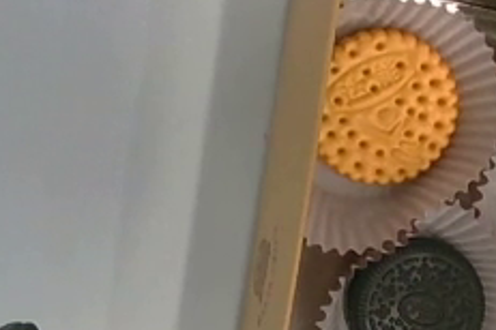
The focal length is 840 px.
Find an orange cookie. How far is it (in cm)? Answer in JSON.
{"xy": [391, 114], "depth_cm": 25.8}
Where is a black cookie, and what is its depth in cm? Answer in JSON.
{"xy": [415, 303], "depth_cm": 27.1}
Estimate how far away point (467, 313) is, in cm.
27.7
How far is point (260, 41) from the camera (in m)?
0.27
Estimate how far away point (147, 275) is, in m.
0.27
